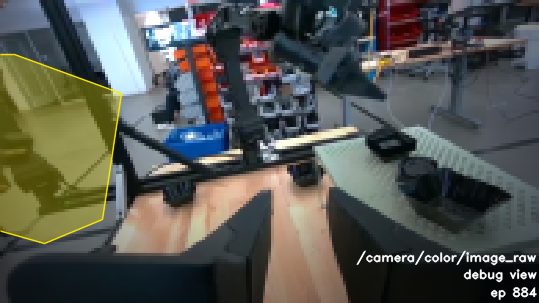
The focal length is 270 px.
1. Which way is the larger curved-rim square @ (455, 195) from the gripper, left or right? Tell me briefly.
Right, no doubt.
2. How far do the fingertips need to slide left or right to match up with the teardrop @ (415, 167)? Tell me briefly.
Just about 20.4 cm right.
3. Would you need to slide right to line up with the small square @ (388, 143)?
Yep
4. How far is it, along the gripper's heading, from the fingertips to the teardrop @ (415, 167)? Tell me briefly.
27.1 cm along the approach axis.
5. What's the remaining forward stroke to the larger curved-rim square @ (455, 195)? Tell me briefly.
About 21.0 cm.
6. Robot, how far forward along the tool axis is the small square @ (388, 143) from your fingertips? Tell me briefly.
34.2 cm or so.
